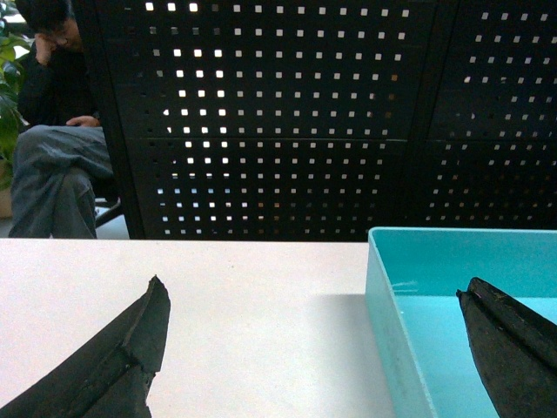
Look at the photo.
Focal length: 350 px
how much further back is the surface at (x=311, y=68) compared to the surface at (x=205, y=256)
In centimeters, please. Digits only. 13.3
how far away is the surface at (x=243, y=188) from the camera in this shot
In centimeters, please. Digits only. 78.1
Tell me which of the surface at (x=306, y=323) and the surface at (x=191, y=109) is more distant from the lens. surface at (x=191, y=109)
